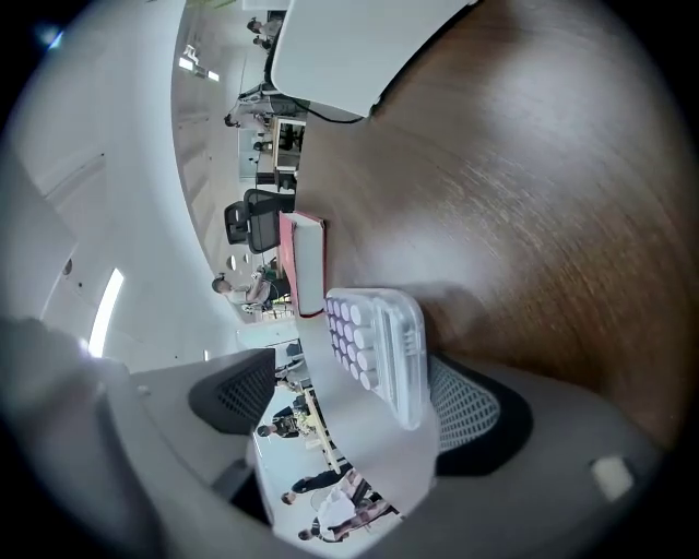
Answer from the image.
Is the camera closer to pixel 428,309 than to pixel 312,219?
Yes.
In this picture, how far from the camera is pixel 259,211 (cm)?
110.0
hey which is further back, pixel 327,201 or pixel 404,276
pixel 327,201
